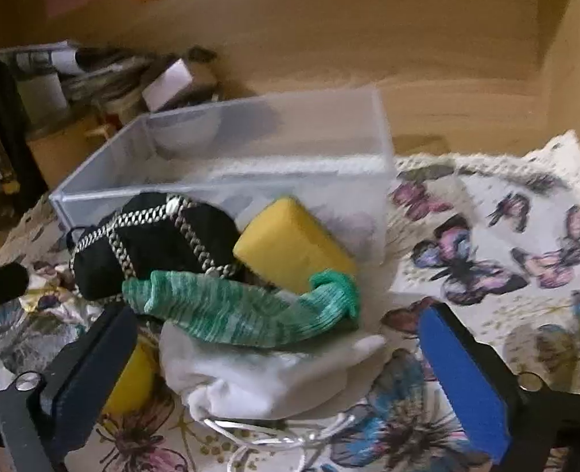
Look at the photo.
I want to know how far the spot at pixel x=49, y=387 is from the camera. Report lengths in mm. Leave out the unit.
63

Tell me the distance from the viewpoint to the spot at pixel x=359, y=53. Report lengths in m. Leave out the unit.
0.381

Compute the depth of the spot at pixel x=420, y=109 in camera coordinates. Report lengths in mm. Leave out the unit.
409

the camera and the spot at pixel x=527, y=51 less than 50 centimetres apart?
yes

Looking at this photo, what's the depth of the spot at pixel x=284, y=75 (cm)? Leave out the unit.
41.8

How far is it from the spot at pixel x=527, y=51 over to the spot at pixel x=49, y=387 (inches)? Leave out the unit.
19.8

